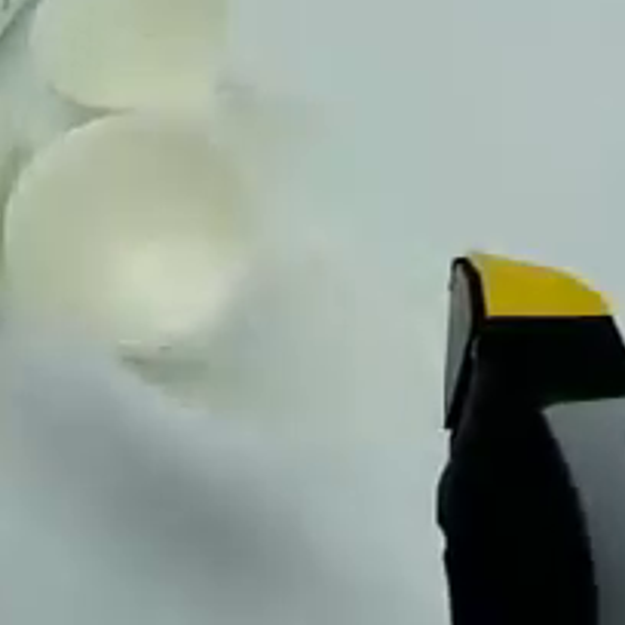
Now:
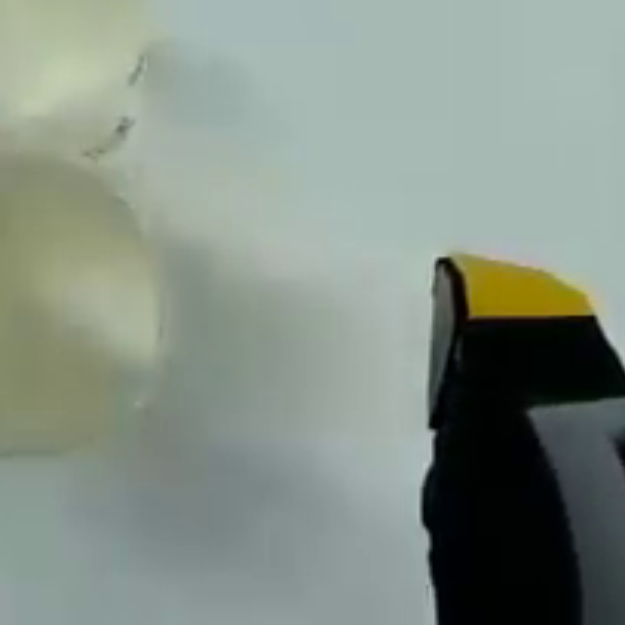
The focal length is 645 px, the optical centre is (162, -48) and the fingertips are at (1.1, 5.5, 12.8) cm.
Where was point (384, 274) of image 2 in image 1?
[422, 291]
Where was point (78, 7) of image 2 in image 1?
[180, 30]
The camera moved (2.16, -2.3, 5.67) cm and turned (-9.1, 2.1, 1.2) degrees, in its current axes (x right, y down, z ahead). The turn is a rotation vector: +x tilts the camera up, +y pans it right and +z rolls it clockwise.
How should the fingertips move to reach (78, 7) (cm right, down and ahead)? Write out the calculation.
Same point in image 1: (180, 30)
Lens distortion: small
Without the rotation = (180, 30) rotated by (9.1, -2.1, -1.2) degrees = (157, -73)
Parallax in y = -73 - 7 = -80 px
Pixels from centre = -73 - (-48) = -25 px
Depth = (focal length × move down - pixels from centre × move ahead) / parallax = (645 × (-2.3) - (-25) × 5.67) / (-80) = (-1483.5 - (-141.75)) / (-80) = -1341.75 / (-80) = 16.8 cm
Right of the camera = (x - centre x) × depth / focal length = (78 - 162) × 16.8 / 645 = -2.2 cm
Down from the camera = (y - centre y) × depth / focal length = (7 - (-48)) × 16.8 / 645 = 1.4 cm
From the fingertips = (right, down, depth) - fingertips = (-2.2, 1.4, 16.8) - (1.1, 5.5, 12.8) = (-3.3, -4.1, 4.0) cm
If I closed now, would that point be between the fingertips? no
